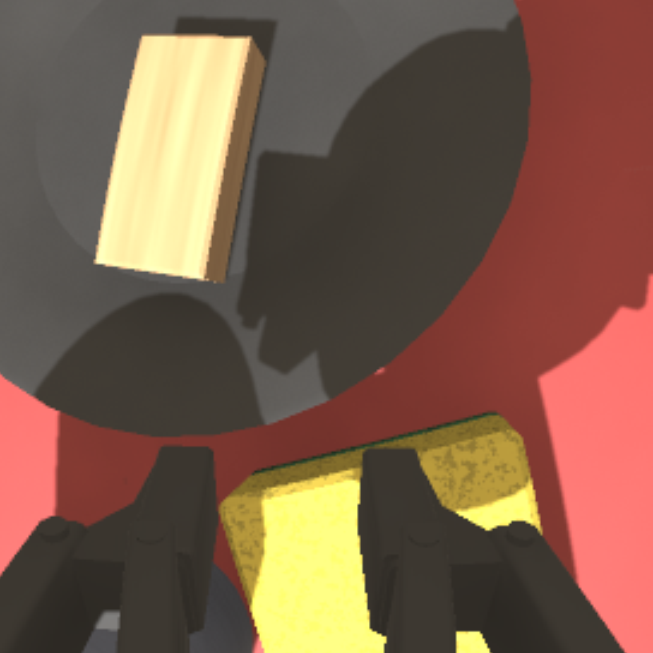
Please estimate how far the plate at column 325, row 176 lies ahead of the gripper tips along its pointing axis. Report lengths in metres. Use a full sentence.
The fingertips would draw even with the plate at column 325, row 176 after a forward move of 0.075 metres.

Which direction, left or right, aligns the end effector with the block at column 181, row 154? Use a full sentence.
To bring the tool in line with the block at column 181, row 154, nudge it left.

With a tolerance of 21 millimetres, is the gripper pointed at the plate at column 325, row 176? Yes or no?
no

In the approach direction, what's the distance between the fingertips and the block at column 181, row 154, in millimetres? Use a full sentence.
The block at column 181, row 154 lies ahead of the gripper tips, along the gripper axis, by 64 millimetres.

